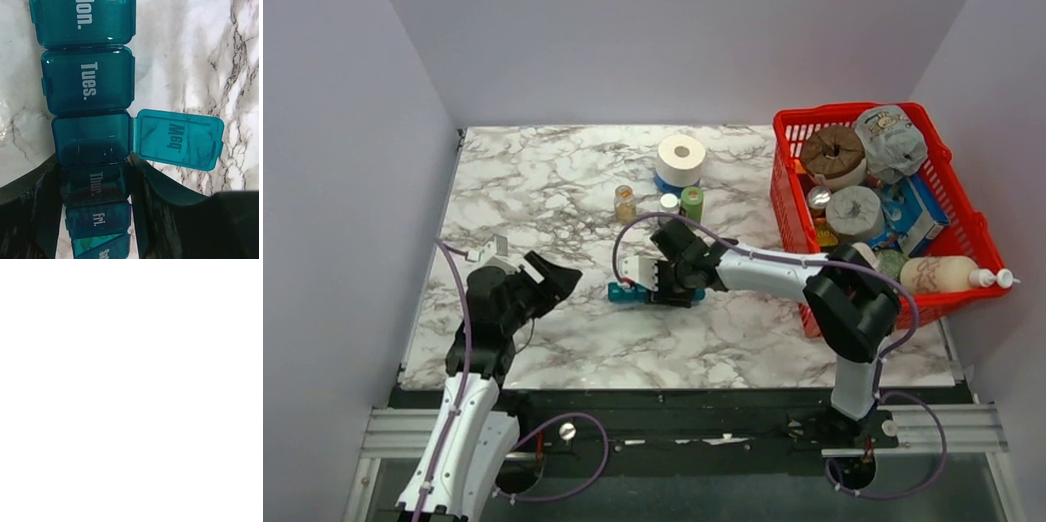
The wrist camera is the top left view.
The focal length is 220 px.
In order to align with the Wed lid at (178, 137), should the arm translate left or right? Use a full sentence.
For alignment with the Wed lid at (178, 137), the direction of travel is right.
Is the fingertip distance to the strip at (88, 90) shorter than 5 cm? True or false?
false
